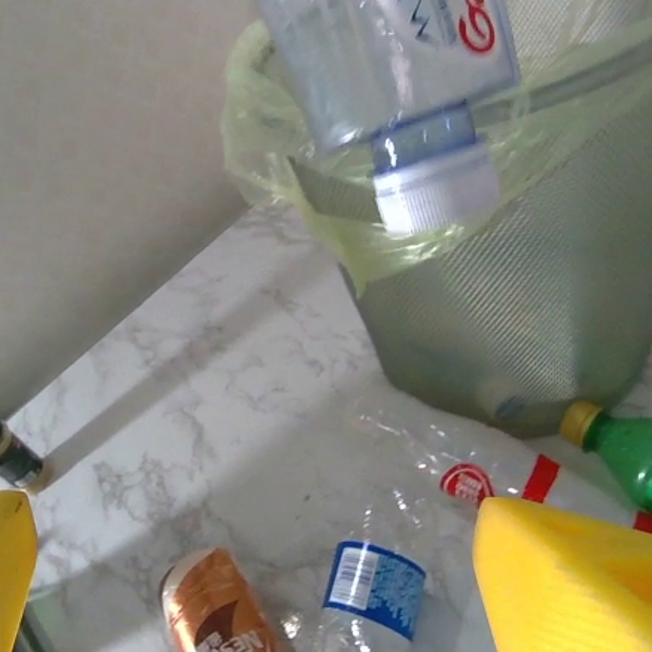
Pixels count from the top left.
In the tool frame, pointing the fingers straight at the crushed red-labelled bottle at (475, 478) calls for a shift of 5.6 in right and 7.5 in down.
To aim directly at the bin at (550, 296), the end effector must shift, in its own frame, down.
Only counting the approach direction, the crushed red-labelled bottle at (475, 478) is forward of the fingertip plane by 8.9 in.
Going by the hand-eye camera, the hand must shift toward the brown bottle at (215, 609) down.
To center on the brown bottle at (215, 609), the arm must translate left.
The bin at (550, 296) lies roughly 11.3 in from the fingertips.
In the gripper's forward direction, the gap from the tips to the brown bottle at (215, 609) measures 7.0 in.
